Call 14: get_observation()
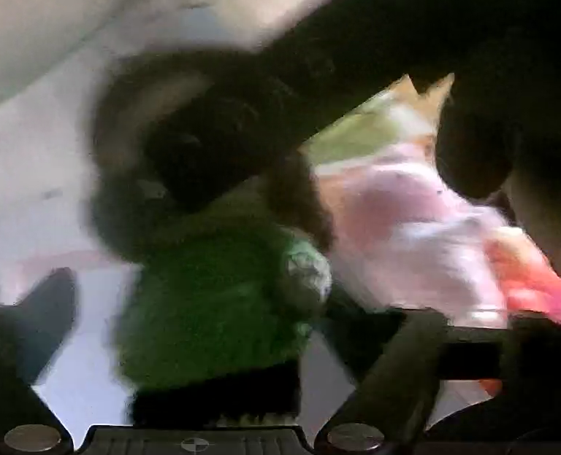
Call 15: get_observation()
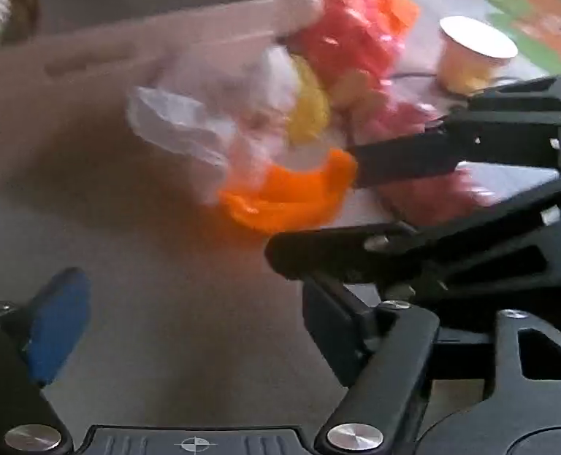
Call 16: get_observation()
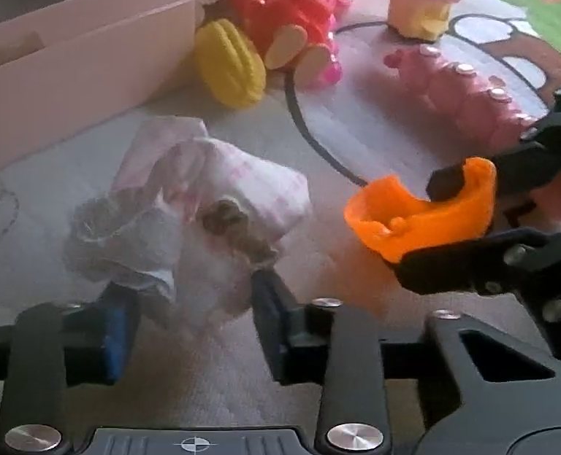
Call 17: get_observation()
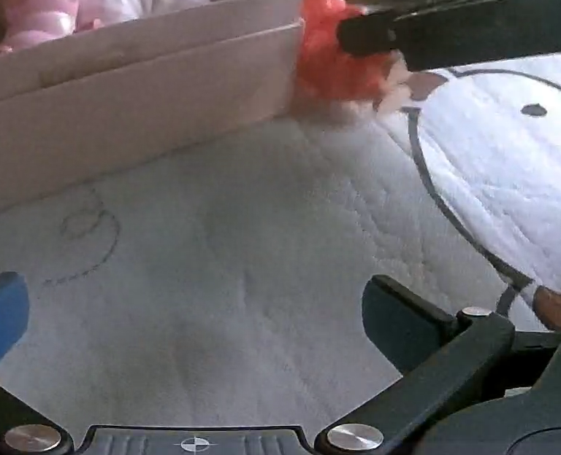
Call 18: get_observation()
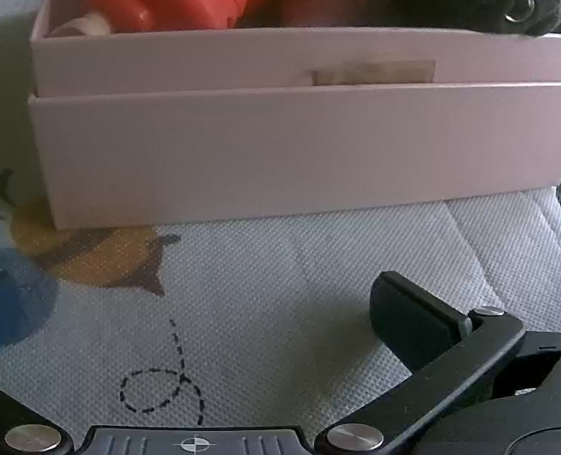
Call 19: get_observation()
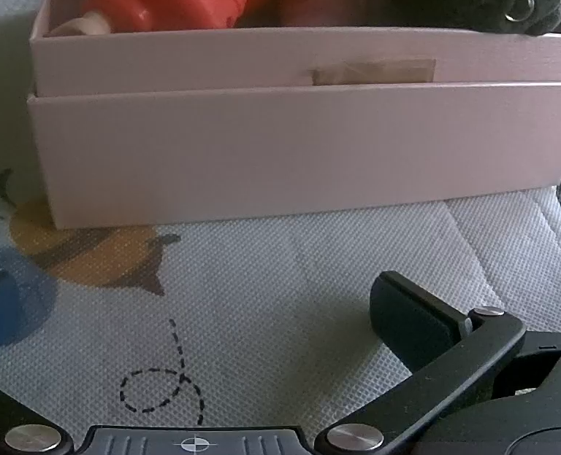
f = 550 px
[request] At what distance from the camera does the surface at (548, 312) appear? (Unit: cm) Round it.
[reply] 17 centimetres
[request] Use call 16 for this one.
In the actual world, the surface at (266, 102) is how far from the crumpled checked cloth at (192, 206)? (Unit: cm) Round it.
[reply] 16 centimetres
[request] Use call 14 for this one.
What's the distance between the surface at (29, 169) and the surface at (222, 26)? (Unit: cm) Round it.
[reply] 32 centimetres
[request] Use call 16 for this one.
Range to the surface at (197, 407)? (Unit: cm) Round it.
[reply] 16 centimetres
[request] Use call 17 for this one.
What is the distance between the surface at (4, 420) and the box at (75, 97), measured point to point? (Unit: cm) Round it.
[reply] 14 centimetres
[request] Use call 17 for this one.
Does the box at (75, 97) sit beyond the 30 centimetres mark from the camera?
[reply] no
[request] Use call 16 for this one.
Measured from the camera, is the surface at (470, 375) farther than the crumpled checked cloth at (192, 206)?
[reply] no
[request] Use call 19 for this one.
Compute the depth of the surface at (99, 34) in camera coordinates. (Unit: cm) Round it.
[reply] 13 centimetres
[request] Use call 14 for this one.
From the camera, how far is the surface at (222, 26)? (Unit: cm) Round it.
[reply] 68 centimetres
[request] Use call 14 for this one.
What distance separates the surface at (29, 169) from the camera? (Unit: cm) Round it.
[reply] 66 centimetres
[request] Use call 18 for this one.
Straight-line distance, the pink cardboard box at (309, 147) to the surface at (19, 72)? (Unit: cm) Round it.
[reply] 15 centimetres
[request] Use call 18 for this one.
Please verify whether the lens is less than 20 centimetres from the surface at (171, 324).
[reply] yes
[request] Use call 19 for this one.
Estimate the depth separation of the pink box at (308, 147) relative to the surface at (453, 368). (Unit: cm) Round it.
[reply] 8 centimetres
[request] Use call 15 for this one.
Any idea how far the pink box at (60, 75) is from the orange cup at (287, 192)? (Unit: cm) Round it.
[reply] 10 centimetres
